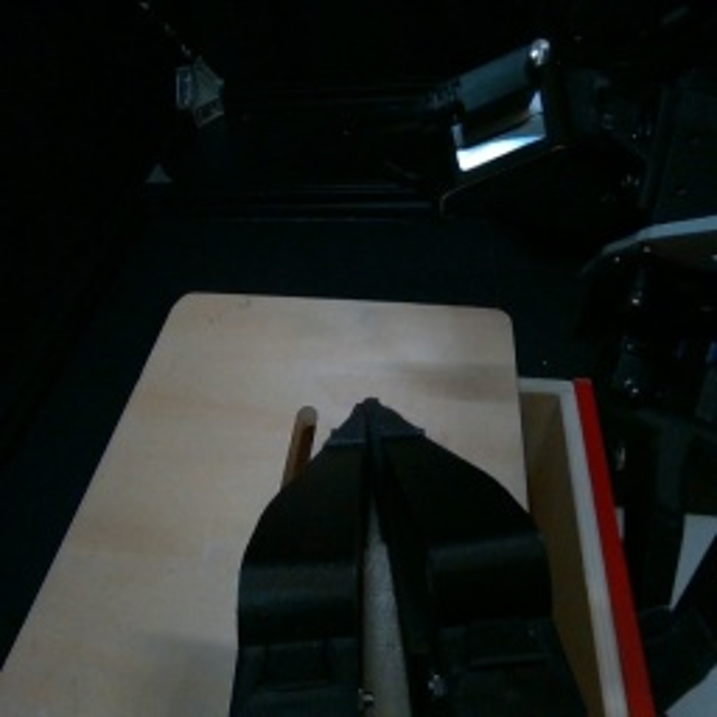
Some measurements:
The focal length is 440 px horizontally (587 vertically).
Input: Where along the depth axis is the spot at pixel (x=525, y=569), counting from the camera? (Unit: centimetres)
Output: About 7 centimetres
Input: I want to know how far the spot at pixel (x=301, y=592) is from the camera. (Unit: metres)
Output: About 0.07 metres
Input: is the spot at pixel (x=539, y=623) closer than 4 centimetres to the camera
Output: No
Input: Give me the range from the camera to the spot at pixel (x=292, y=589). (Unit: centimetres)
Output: About 7 centimetres
